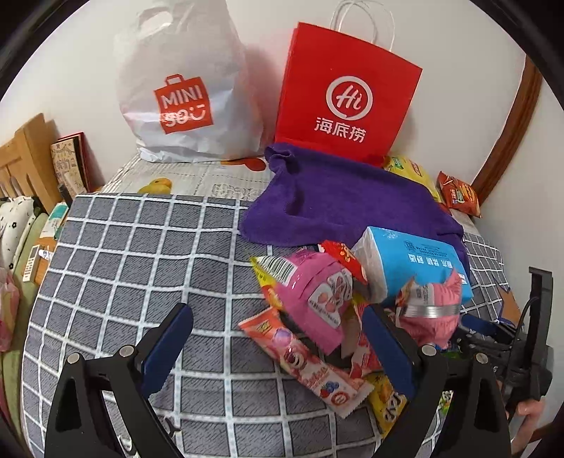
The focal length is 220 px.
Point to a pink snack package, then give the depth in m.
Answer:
(432, 310), 0.130 m

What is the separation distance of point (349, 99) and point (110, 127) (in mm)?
584

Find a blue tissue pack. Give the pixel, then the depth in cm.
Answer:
(412,264), 19.1 cm

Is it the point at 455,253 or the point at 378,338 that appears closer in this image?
the point at 378,338

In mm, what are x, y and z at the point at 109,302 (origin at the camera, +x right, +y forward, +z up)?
(-168, 164, -58)

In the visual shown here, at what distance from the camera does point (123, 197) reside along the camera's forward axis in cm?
23.4

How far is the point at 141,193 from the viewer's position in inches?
9.72

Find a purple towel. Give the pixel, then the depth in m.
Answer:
[338, 201], 0.333 m

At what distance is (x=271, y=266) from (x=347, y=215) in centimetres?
19.1

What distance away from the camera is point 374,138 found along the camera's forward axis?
347 mm

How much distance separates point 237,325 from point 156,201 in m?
0.187

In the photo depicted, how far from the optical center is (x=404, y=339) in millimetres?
73

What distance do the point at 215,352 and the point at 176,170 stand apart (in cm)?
29.7

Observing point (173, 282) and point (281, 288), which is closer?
point (281, 288)

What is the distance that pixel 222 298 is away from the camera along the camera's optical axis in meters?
0.198

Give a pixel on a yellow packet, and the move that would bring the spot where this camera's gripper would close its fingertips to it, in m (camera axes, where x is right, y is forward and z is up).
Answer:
[384, 398], offset (0.087, -0.003, -0.091)

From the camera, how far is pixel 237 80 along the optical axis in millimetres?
248

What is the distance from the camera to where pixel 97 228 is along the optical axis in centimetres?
20.6

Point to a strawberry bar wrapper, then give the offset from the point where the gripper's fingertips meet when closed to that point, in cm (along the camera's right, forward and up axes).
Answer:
(307, 366), offset (2.3, 2.0, -6.1)

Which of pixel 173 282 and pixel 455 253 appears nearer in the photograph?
pixel 173 282

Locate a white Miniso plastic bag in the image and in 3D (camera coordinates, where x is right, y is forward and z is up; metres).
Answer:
(183, 95), at (-0.143, 0.250, 0.226)

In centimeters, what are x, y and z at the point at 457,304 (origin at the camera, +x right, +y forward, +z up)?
(14.4, 12.5, -4.9)

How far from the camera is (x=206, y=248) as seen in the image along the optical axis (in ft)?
0.741
